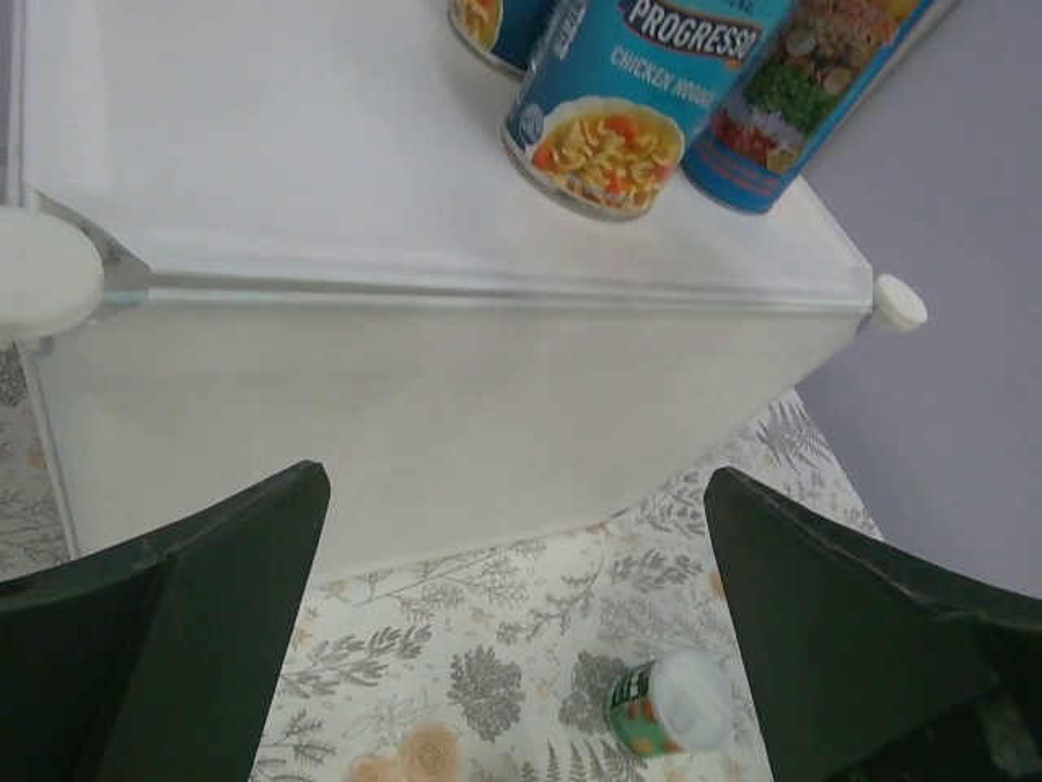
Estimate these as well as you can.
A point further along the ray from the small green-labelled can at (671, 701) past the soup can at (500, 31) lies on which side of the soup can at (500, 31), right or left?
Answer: Left
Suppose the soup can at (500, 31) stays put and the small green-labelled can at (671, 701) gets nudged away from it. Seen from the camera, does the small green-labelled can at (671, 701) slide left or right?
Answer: Right
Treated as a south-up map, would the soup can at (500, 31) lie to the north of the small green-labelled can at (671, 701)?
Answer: No
